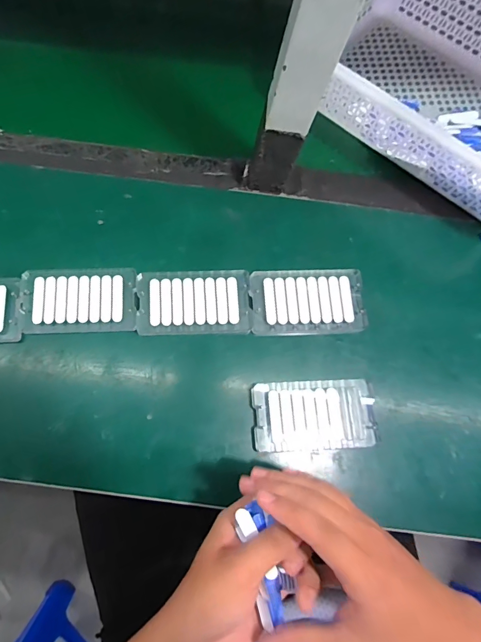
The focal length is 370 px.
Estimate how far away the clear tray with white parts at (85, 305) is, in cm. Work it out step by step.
Edges: (20, 303), (135, 300)
Actual span ≈ 12.3 cm
Apparent span = sqrt((135 - 20)^2 + (303 - 300)^2) = 115 px
Depth = focal length * actual span / apparent span = 370 * 12.3 / 115 = 39.6 cm
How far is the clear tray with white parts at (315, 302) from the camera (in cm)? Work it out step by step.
Edges: (250, 302), (362, 301)
Actual span ≈ 12.2 cm
Apparent span = sqrt((362 - 250)^2 + (302 - 301)^2) = 112 px
Depth = focal length * actual span / apparent span = 370 * 12.2 / 112 = 40.3 cm
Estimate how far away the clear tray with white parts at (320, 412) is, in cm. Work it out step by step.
Edges: (254, 420), (373, 415)
Actual span ≈ 12.1 cm
Apparent span = sqrt((373 - 254)^2 + (420 - 415)^2) = 119 px
Depth = focal length * actual span / apparent span = 370 * 12.1 / 119 = 37.6 cm
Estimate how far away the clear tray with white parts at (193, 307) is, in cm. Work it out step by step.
Edges: (138, 304), (248, 302)
Actual span ≈ 11.9 cm
Apparent span = sqrt((248 - 138)^2 + (304 - 302)^2) = 110 px
Depth = focal length * actual span / apparent span = 370 * 11.9 / 110 = 40.0 cm
